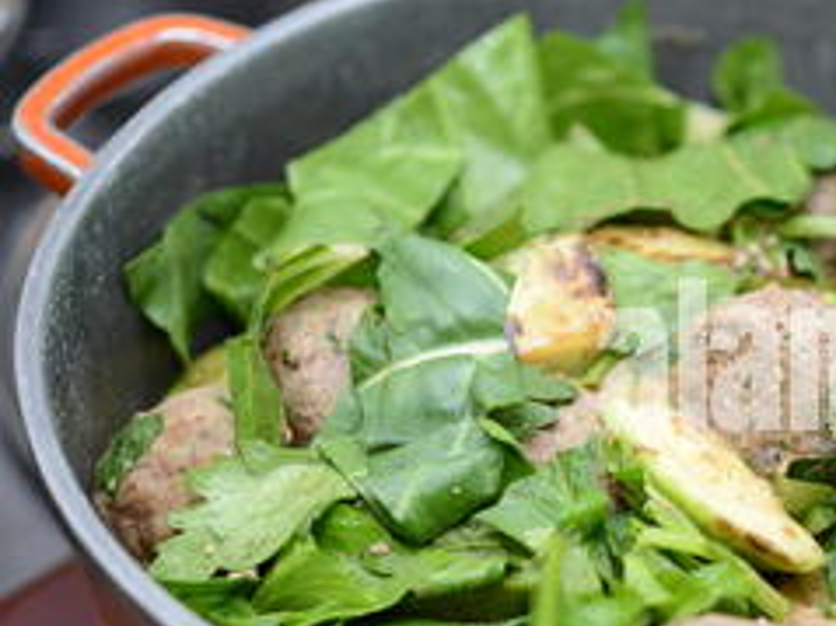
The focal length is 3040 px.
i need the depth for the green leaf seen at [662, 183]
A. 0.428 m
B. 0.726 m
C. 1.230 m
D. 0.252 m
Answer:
B. 0.726 m
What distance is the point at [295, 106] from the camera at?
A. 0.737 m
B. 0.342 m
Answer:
A. 0.737 m
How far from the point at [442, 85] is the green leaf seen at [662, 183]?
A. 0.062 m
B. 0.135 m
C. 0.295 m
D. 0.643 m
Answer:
A. 0.062 m
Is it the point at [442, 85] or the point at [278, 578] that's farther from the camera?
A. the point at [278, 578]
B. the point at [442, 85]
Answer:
B. the point at [442, 85]
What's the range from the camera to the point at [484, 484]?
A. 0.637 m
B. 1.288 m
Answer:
A. 0.637 m
